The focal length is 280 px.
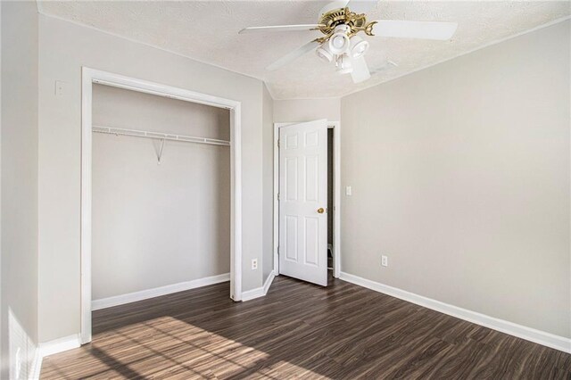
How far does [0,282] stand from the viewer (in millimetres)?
1188

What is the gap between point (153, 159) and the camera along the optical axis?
322cm

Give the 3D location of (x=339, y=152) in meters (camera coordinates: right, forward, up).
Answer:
(0.75, 3.89, 0.51)

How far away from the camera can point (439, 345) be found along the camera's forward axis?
223 cm

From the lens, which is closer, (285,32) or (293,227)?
(285,32)

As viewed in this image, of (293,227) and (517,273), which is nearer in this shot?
(517,273)

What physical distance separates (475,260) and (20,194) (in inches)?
136

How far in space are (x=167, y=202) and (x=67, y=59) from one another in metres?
1.67

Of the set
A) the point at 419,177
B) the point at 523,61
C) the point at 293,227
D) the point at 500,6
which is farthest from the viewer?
the point at 293,227

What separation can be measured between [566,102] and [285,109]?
2.88 meters

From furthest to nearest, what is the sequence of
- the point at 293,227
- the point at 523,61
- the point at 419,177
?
the point at 293,227 → the point at 419,177 → the point at 523,61

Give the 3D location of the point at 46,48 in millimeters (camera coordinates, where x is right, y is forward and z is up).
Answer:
(-1765, 2076, 1046)

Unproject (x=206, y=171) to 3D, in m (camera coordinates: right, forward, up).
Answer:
(-1.02, 3.63, 0.24)

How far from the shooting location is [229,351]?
214 cm

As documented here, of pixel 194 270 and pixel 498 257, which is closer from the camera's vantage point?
pixel 498 257

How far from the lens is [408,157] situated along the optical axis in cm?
315

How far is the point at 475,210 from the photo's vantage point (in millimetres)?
2598

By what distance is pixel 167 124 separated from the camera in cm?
334

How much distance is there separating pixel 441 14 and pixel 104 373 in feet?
11.2

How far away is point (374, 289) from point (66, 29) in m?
3.92

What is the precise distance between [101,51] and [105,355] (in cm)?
237

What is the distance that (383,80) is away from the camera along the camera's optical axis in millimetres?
3348

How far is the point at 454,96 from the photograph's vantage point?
275cm
